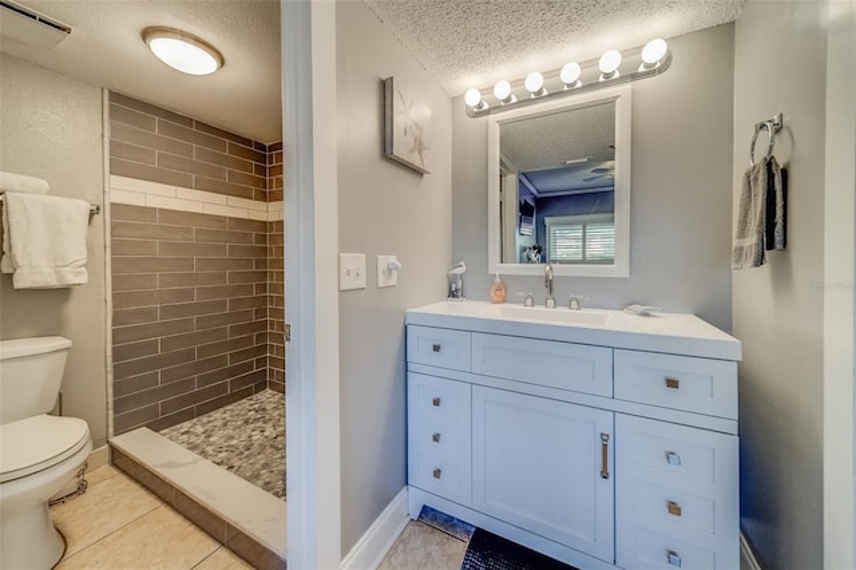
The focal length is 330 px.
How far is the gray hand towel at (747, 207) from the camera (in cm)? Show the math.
Edges: (751, 164), (747, 268)
True span ≈ 33.1 cm
Span in the image = √((751 − 747)² + (268 − 164)²) = 104 px
Depth = focal length × true span / span in the image = 330 × 33.1 / 104 = 105.0 cm
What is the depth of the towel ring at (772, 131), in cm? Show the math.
Edges: (774, 115), (754, 163)
True span ≈ 16.4 cm
Span in the image = √((774 − 754)² + (163 − 115)²) = 52 px
Depth = focal length × true span / span in the image = 330 × 16.4 / 52 = 104.1 cm
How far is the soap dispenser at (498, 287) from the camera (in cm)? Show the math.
Edges: (499, 274), (497, 303)
True span ≈ 16.3 cm
Span in the image = √((499 − 497)² + (303 − 274)²) = 29 px
Depth = focal length × true span / span in the image = 330 × 16.3 / 29 = 185.5 cm
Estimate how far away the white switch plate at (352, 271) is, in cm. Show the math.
Edges: (352, 253), (352, 290)
True span ≈ 12.9 cm
Span in the image = 290 − 253 = 37 px
Depth = focal length × true span / span in the image = 330 × 12.9 / 37 = 115.1 cm
